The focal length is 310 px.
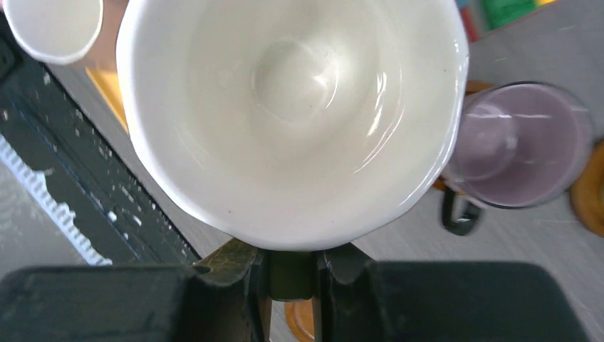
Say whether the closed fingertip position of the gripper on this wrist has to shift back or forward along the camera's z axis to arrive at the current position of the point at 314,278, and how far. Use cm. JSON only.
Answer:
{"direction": "back", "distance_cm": 4.9}

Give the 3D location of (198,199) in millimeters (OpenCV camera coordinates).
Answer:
(-27, 7, 84)

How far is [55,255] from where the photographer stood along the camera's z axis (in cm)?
39.7

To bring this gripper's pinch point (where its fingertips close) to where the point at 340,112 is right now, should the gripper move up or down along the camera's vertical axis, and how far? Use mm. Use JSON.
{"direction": "up", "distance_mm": 39}

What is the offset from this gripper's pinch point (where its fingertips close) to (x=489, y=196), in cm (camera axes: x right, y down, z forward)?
(14.9, -0.2, 8.3)

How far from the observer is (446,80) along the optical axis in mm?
76

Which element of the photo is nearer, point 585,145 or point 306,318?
point 585,145

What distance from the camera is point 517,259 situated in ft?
1.04

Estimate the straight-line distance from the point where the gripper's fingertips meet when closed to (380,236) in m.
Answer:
0.21

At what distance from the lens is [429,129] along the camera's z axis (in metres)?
0.08

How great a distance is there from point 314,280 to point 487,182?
0.24 m

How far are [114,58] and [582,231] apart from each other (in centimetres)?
46.7

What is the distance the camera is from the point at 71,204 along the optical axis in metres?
0.38

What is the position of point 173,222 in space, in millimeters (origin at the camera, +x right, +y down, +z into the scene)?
(-150, 57, 368)

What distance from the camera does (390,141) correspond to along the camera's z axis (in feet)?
0.29

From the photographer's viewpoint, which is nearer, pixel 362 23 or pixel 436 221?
pixel 362 23

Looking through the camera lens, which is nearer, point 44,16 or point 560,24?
point 44,16

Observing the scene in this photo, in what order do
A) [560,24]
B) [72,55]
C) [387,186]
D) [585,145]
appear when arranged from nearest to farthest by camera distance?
1. [387,186]
2. [585,145]
3. [72,55]
4. [560,24]

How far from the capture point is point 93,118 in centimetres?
36.1

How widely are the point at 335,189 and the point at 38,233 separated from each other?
468 mm

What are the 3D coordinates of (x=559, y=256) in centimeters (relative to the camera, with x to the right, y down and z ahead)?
(26.6, 8.3, 31.0)

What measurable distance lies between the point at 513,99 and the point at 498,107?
1.77 inches

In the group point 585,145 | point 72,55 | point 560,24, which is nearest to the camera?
point 585,145

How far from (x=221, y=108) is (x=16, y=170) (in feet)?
1.45

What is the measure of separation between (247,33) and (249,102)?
2.1 cm

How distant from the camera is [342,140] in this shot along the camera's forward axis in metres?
0.10

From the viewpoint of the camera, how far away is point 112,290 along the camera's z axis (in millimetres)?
32
